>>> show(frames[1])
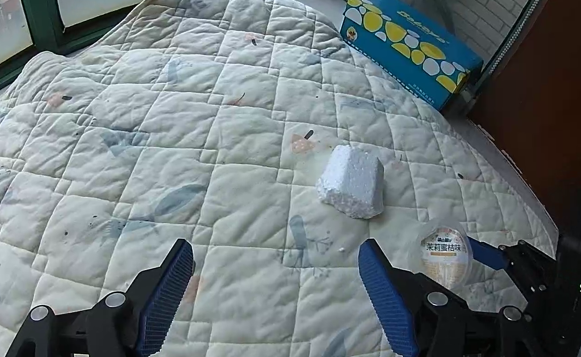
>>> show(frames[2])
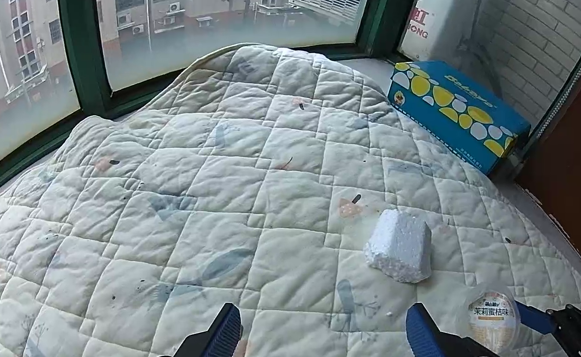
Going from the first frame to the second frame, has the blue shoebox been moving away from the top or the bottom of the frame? the top
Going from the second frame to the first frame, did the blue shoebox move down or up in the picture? up
